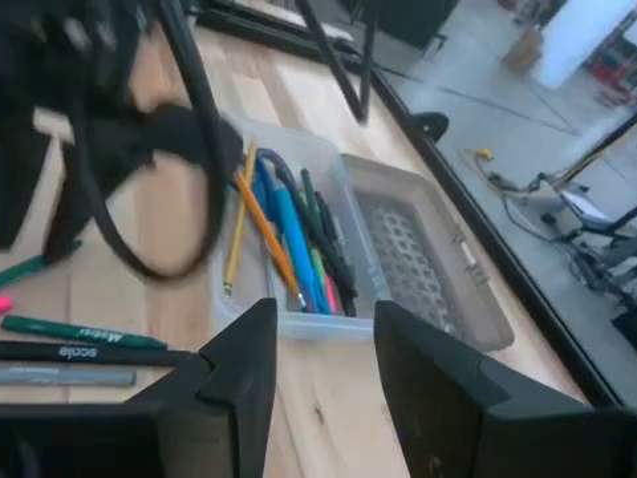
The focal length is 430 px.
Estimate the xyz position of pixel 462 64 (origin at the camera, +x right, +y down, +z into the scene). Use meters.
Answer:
(1.379, -1.681, 4.263)

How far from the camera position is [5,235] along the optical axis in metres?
0.22

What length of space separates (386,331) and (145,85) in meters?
0.42

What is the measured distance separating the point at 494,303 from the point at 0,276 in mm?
387

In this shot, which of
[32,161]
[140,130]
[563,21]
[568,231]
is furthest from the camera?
[563,21]

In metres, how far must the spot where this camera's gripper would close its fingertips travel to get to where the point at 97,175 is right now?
0.16

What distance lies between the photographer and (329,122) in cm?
56.4

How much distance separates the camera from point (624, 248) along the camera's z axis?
2.71m

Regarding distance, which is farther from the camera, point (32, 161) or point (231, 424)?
point (32, 161)

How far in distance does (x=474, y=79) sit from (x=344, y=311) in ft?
14.17

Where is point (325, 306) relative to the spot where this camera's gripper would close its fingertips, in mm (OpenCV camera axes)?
(2, 29, 202)

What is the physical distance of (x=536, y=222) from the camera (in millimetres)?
2871

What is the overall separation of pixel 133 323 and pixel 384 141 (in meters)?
0.44

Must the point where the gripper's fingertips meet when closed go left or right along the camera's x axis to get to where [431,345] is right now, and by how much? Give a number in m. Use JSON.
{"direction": "right", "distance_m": 0.018}

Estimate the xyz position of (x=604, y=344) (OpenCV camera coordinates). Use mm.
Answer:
(1446, 536, 2278)

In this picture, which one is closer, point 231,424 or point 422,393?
point 231,424

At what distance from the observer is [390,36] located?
3.92m

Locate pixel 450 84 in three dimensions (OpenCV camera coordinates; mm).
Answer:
(1111, -1310, 3744)

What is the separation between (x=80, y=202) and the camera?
214 millimetres

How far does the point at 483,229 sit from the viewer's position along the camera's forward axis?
0.54 m

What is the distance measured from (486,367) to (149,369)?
0.22m

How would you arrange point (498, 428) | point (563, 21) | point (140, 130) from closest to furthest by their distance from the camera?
point (498, 428) < point (140, 130) < point (563, 21)

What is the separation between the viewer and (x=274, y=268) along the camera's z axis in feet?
1.10

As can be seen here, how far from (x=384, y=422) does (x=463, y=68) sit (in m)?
4.49

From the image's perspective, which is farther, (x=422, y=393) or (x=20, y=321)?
(x=20, y=321)

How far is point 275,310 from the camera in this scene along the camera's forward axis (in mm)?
99

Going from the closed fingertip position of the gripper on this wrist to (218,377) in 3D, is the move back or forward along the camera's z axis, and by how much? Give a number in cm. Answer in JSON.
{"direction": "back", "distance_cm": 4.5}
